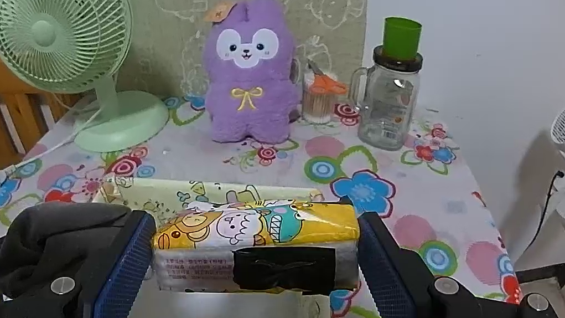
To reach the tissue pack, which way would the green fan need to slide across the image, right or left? right
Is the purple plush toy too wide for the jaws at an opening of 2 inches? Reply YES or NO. YES
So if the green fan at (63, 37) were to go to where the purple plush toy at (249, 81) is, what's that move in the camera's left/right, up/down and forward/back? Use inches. 8.8 to the right, then 1.7 down, then 4.7 forward
